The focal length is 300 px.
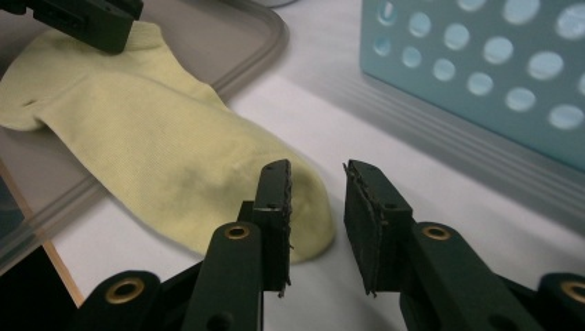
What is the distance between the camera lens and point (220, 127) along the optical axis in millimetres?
112

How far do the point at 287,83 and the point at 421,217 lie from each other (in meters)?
0.096

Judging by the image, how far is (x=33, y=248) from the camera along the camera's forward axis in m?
0.119

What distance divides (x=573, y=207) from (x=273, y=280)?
0.114 metres

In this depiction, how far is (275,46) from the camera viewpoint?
0.587 ft

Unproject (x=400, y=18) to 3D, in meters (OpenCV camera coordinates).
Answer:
(0.045, -0.060, 0.122)

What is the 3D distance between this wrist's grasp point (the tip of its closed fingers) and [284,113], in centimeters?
5.1

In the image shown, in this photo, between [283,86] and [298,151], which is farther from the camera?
[283,86]

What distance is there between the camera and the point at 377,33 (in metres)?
0.135

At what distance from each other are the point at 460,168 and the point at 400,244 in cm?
7.0

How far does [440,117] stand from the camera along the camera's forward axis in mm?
138

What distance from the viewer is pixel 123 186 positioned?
0.109m

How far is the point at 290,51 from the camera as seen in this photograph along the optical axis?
0.583ft

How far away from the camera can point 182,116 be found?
11.8 cm

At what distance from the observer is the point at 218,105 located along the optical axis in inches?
5.79

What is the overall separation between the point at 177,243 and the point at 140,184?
0.026 metres

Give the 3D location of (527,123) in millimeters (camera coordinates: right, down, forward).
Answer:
(92, -16, 115)

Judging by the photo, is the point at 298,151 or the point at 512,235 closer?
the point at 512,235

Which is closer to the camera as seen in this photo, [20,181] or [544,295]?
[544,295]

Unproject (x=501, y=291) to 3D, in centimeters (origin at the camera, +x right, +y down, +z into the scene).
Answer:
(3.5, 2.1, 5.0)

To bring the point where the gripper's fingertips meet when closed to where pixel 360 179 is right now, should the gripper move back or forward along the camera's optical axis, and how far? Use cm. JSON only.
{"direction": "back", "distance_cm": 3.0}

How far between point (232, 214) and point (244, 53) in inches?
4.58

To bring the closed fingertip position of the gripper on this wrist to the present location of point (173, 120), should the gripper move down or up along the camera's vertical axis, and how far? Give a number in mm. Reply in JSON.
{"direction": "up", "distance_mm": 24}

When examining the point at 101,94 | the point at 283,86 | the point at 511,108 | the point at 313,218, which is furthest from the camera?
the point at 283,86

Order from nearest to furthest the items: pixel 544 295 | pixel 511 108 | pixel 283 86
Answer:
pixel 544 295
pixel 511 108
pixel 283 86

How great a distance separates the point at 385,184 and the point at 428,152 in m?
0.061

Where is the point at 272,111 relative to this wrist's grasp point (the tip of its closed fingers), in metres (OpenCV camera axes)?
(-0.018, -0.034, 0.039)
